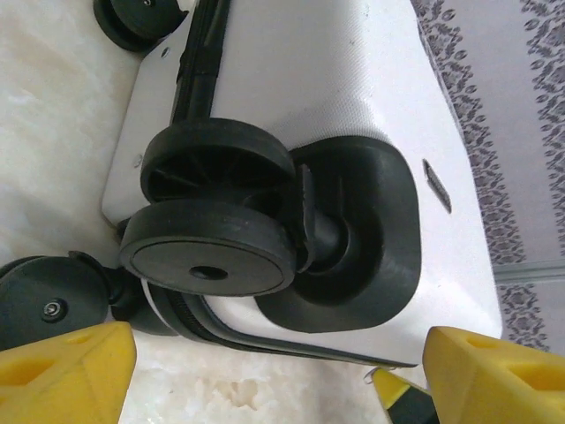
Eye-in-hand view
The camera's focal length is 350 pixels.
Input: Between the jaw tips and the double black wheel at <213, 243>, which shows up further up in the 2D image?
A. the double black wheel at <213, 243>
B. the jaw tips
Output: A.
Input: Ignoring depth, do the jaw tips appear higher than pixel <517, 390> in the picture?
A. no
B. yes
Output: B.
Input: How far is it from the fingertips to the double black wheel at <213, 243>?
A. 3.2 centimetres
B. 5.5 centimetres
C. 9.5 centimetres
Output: A.
